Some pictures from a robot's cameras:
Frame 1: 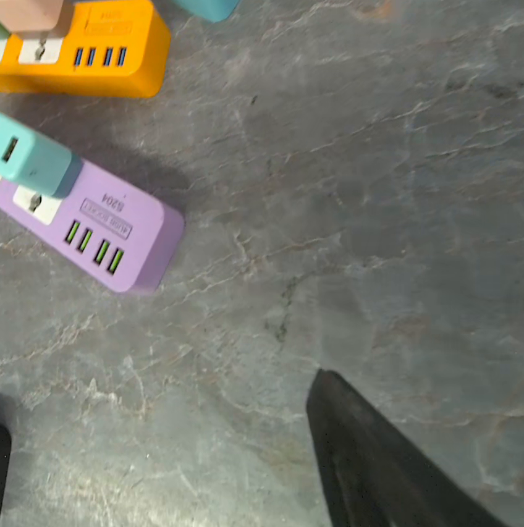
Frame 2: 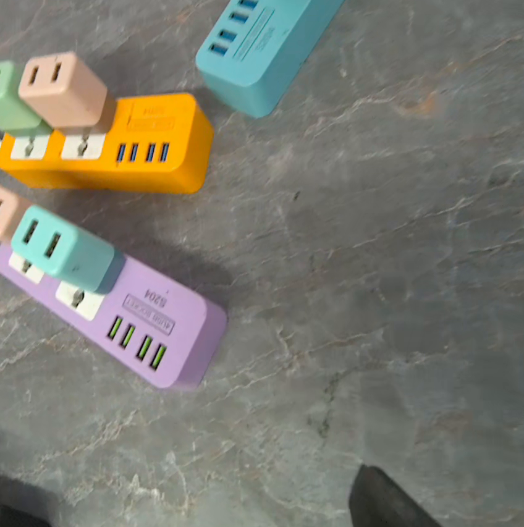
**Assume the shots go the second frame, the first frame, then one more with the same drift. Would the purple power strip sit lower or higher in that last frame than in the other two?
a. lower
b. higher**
b

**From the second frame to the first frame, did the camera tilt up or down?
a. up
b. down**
b

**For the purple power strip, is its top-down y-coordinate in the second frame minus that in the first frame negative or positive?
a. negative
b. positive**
b

